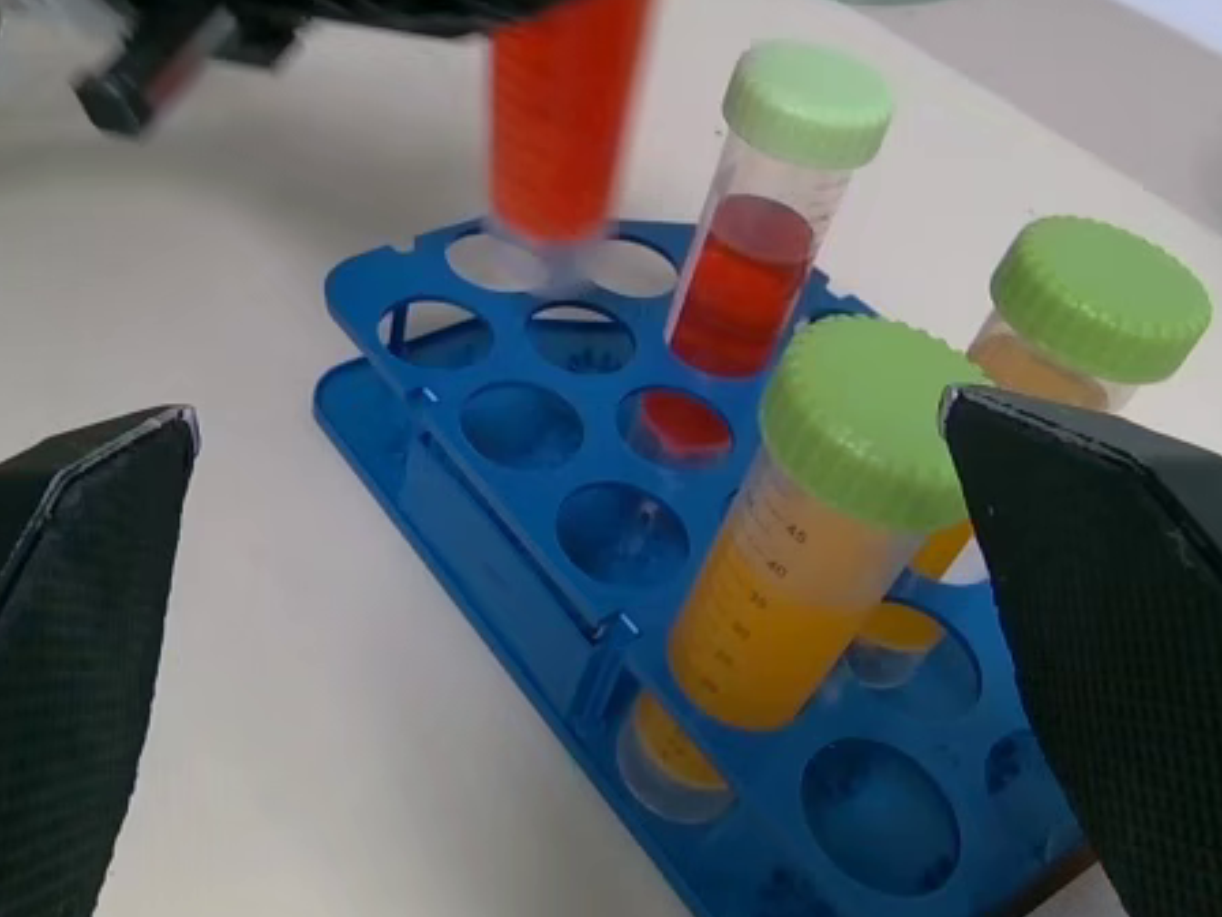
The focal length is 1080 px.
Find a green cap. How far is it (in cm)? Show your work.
Position in the image: (1084, 290)
Edge pixels: (1013, 243), (1188, 355)
Span in the image = sqrt((1188 - 1013)^2 + (355 - 243)^2) = 208 px
True span ≈ 3.4 cm
Distance = focal length * true span / span in the image = 1080 * 3.4 / 208 = 17.7 cm
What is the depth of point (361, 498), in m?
0.278
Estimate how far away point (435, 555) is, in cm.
25.6
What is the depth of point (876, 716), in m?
0.199
